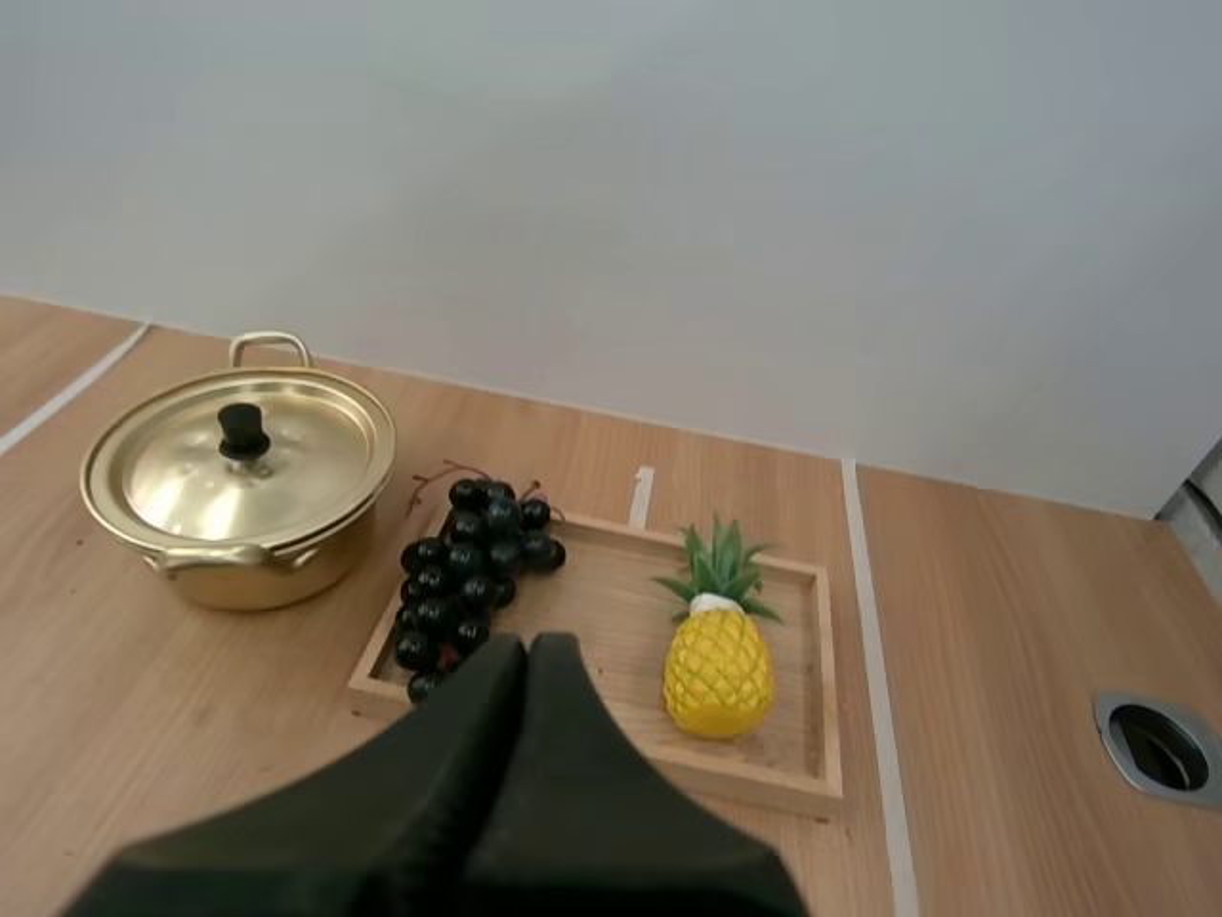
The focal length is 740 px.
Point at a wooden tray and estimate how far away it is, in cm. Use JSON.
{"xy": [600, 597], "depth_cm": 47.1}
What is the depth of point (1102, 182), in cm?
45.4
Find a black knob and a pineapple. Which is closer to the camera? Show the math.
Black knob: pixel (243, 444), depth ≈ 42.8 cm
Pineapple: pixel (718, 688), depth ≈ 37.0 cm
Compare the depths: 37.0 < 42.8
Closer to the camera: pineapple
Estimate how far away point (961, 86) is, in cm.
43.2
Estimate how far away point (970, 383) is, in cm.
55.9
